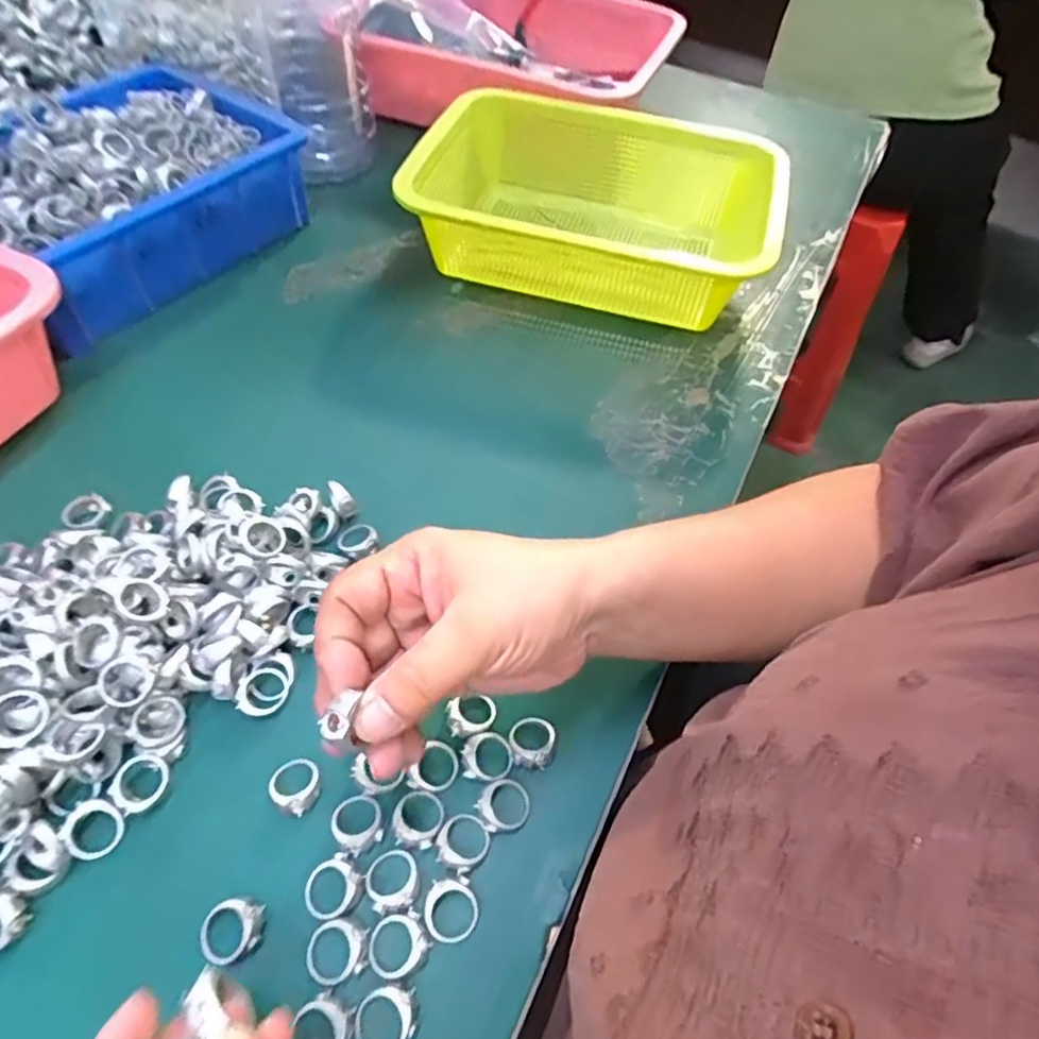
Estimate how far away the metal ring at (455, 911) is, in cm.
26.4
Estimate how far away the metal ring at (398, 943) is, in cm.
25.8
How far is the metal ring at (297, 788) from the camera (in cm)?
29.0
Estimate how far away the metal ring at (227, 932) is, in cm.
25.8
